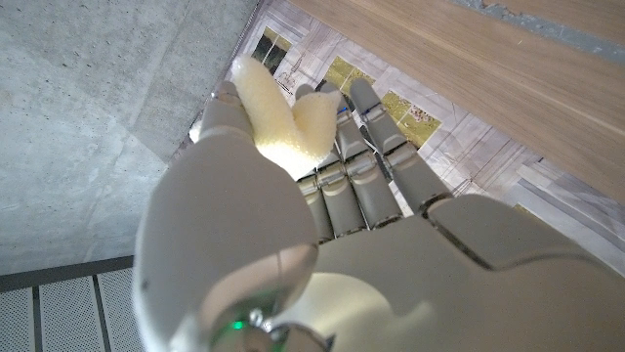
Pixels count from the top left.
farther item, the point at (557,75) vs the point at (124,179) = the point at (124,179)
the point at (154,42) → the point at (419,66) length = 0.863 metres
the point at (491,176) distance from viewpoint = 0.426 metres
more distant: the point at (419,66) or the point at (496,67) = the point at (419,66)
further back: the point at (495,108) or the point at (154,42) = the point at (154,42)
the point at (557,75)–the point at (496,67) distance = 0.070 metres
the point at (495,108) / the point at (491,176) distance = 0.123 metres
